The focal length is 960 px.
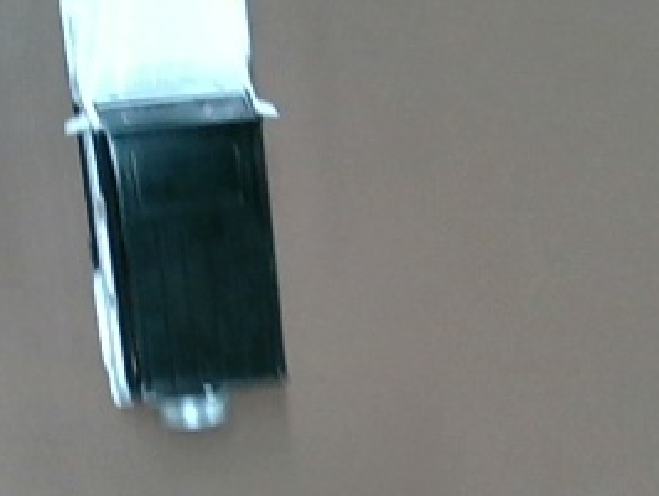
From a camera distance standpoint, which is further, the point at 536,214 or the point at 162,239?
the point at 536,214

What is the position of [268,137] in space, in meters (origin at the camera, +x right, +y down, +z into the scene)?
(-0.019, -0.033, 0.303)

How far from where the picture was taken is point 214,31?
286mm

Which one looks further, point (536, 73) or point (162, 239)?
point (536, 73)

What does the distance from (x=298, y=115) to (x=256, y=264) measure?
57 mm

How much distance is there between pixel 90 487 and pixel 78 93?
11.9 cm

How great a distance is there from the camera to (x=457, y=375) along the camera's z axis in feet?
1.05

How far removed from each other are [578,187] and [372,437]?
0.348 feet

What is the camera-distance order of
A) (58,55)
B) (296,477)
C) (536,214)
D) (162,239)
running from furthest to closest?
(536,214), (296,477), (58,55), (162,239)

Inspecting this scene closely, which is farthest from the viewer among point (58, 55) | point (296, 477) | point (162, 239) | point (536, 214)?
point (536, 214)

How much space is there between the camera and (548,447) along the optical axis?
12.96 inches

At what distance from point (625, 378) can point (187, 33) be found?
0.18 meters

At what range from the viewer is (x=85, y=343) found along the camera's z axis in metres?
0.29

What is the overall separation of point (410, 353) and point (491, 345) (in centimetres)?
2.8

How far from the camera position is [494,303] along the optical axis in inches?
12.72

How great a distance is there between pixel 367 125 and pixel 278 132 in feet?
0.09

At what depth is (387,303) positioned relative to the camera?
0.31m

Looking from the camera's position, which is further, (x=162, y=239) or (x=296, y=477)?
(x=296, y=477)

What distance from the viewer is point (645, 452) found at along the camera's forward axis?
339mm

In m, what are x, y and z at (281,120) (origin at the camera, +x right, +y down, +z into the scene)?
(-0.016, -0.038, 0.304)

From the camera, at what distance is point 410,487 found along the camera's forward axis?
31.6 centimetres

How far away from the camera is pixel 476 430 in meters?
0.32

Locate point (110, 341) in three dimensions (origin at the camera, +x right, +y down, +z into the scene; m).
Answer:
(-0.065, 0.027, 0.280)
